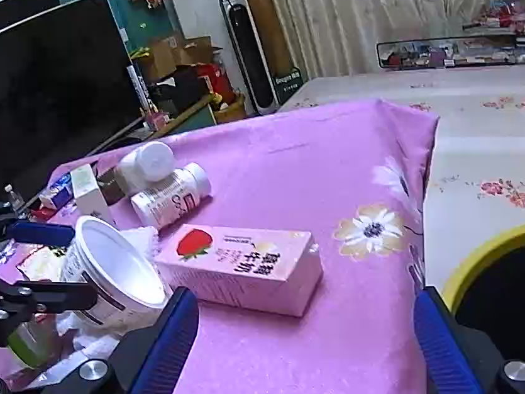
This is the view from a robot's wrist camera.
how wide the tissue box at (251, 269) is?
0.060 m

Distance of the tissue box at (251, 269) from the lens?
0.260 m

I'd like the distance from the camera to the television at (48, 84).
1.637 m

